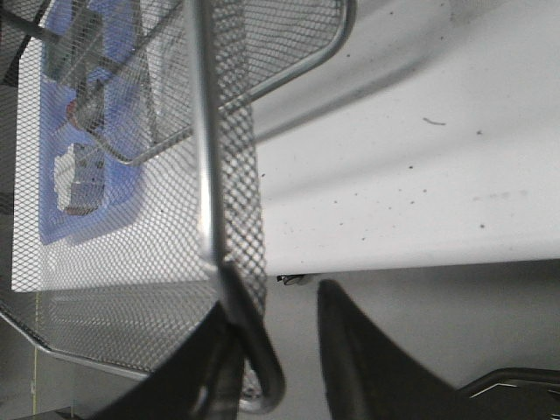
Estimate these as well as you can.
How much distance lies between point [388, 201] and point [343, 171], point to point in inches? Tell me briefly.
=> 1.3 in
Distance of point [228, 293] from the lens in inches? Answer in a sentence.
=> It's roughly 3.7 in from the lens.
I'm trying to figure out how much farther back point [388, 201] is than point [478, 260]. Any idea in inches? Tell me briefly.
=> 1.1 in.
Given 5 in, is point [353, 114] nearer the camera than that? Answer yes or no.
=> no
Work out how far point [203, 190] is from point [353, 114]. [inches] Tell me briefly.
=> roughly 6.0 in
Which object, point [343, 171] or point [203, 190], has more distance to the camera? Answer in a sentence.
=> Point [343, 171] sits farther back.
Depth of point [223, 400] from the viewer in inches? Tell me briefly.
=> Maybe 3.2 in.
